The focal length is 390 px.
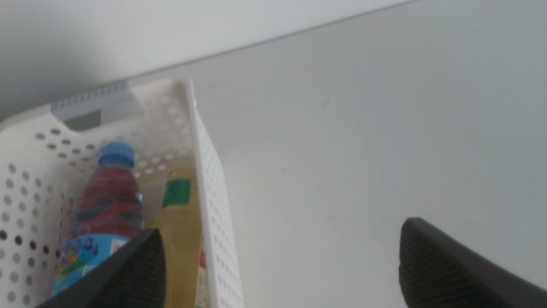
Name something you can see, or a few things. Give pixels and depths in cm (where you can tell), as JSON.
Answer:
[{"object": "pale-yellow drink bottle", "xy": [179, 235], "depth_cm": 33.5}, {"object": "clear water bottle", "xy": [97, 213]}]

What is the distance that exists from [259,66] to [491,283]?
467 mm

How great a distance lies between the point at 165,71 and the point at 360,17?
0.277 metres

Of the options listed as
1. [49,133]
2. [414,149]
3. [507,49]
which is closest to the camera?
[49,133]

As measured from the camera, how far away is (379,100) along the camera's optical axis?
0.455m

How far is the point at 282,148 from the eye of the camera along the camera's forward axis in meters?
0.450

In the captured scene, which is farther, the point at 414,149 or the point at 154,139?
the point at 414,149

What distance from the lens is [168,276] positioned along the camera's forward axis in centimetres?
31.4

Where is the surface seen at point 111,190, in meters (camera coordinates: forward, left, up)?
(0.356, 0.152, -0.031)

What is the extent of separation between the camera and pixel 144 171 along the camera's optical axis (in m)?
0.425

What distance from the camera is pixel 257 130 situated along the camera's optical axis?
0.470 meters

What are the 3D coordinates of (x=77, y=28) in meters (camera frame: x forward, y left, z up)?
(0.455, 0.234, 0.149)

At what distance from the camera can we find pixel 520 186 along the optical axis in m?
0.376

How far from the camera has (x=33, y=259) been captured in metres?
0.349

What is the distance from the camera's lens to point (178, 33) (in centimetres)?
49.0

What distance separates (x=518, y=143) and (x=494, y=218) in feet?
0.293

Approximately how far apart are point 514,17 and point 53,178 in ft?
1.837

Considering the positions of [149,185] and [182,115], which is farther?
[149,185]
